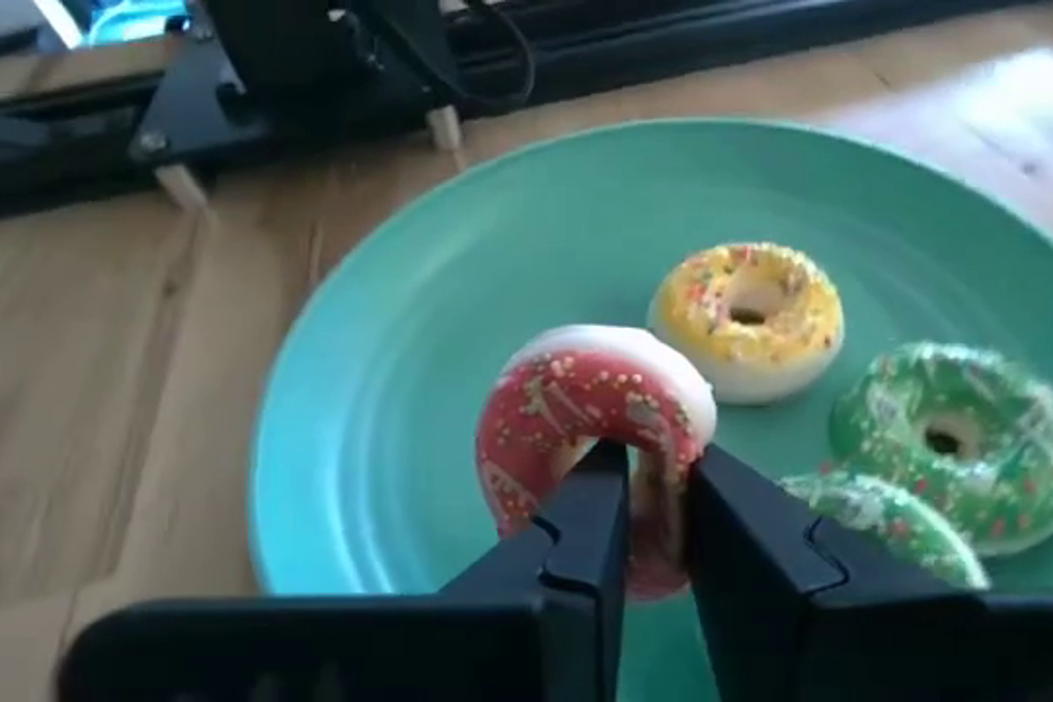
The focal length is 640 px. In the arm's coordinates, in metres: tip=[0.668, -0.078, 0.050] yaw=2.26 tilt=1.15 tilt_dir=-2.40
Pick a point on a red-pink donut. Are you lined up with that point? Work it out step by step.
Red-pink donut: at (550, 439)
Where the gripper would land, going straight down: (664, 462)
Error right in the image ~ -0.018 m
Error up in the image ~ -0.002 m
Image right, in the arm's axes = (cos(yaw), sin(yaw)) = (cos(2.26), sin(2.26)) = (-0.636, 0.772)
Image up, in the arm's axes = (-sin(yaw), cos(yaw)) = (-0.772, -0.636)
Move = error right * image right + error up * image up = -0.018 * (-0.636, 0.772) + (-0.002) * (-0.772, -0.636) = (0.013, -0.013) m
New position = tip + move = (0.668, -0.078) + (0.013, -0.013) = (0.681, -0.091) m
Length of the move = sqrt(0.013**2 + (-0.013)**2) = 0.018 m
Lined up (within 0.02 m)? 0.018 < 0.02, so yes
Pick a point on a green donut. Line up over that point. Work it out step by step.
Green donut: at (952, 439)
Where the gripper would land, going straight down: (664, 462)
Error right in the image ~ 0.061 m
Error up in the image ~ 0.019 m
Image right, in the arm's axes = (cos(yaw), sin(yaw)) = (cos(2.26), sin(2.26)) = (-0.636, 0.772)
Image up, in the arm's axes = (-sin(yaw), cos(yaw)) = (-0.772, -0.636)
Move = error right * image right + error up * image up = 0.061 * (-0.636, 0.772) + 0.019 * (-0.772, -0.636) = (-0.053, 0.035) m
New position = tip + move = (0.668, -0.078) + (-0.053, 0.035) = (0.615, -0.043) m
Length of the move = sqrt((-0.053)**2 + 0.035**2) = 0.064 m
Already lined up (within 0.02 m)? 0.064 >= 0.02, so no
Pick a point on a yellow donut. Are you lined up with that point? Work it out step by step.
Yellow donut: at (749, 320)
Where the gripper would land, going straight down: (664, 462)
Error right in the image ~ 0.024 m
Error up in the image ~ 0.056 m
Image right, in the arm's axes = (cos(yaw), sin(yaw)) = (cos(2.26), sin(2.26)) = (-0.636, 0.772)
Image up, in the arm's axes = (-sin(yaw), cos(yaw)) = (-0.772, -0.636)
Move = error right * image right + error up * image up = 0.024 * (-0.636, 0.772) + 0.056 * (-0.772, -0.636) = (-0.058, -0.017) m
New position = tip + move = (0.668, -0.078) + (-0.058, -0.017) = (0.610, -0.095) m
Length of the move = sqrt((-0.058)**2 + (-0.017)**2) = 0.060 m
Lined up (within 0.02 m)? 0.060 >= 0.02, so no
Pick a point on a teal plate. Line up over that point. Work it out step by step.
Teal plate: at (357, 390)
Where the gripper would land, going straight down: (664, 462)
Error right in the image ~ -0.077 m
Error up in the image ~ 0.044 m
Image right, in the arm's axes = (cos(yaw), sin(yaw)) = (cos(2.26), sin(2.26)) = (-0.636, 0.772)
Image up, in the arm's axes = (-sin(yaw), cos(yaw)) = (-0.772, -0.636)
Move = error right * image right + error up * image up = -0.077 * (-0.636, 0.772) + 0.044 * (-0.772, -0.636) = (0.015, -0.087) m
New position = tip + move = (0.668, -0.078) + (0.015, -0.087) = (0.683, -0.165) m
Length of the move = sqrt(0.015**2 + (-0.087)**2) = 0.088 m
Already lined up (within 0.02 m)? 0.088 >= 0.02, so no
